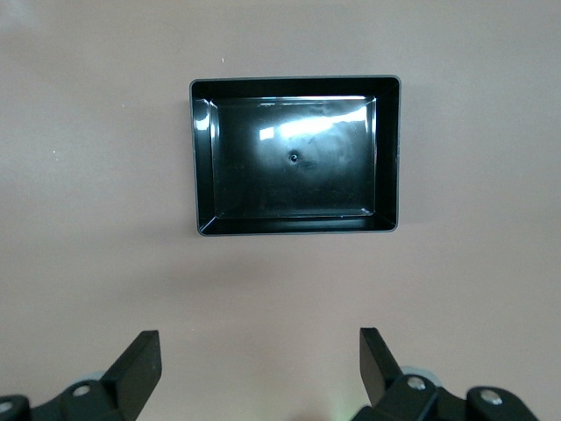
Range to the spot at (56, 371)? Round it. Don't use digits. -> Sixty-nine centimetres.
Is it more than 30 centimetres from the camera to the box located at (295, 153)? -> Yes.
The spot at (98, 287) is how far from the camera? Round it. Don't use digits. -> Sixty-six centimetres.
